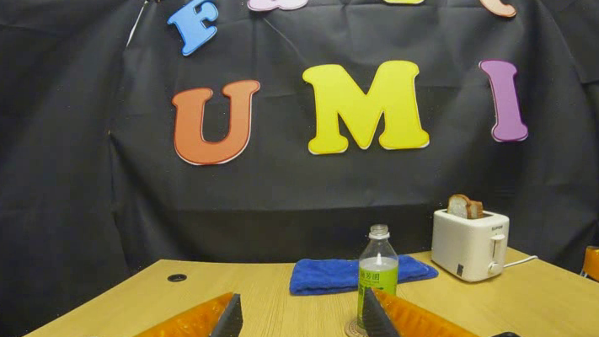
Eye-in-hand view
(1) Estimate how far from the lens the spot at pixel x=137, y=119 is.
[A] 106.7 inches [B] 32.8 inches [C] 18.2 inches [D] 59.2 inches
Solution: [B]
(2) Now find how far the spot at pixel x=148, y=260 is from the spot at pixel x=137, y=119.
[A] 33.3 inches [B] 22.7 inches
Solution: [B]
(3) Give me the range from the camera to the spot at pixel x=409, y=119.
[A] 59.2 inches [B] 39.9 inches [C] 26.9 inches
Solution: [C]
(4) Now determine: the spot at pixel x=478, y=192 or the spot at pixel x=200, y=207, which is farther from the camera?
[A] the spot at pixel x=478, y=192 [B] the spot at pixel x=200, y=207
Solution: [B]
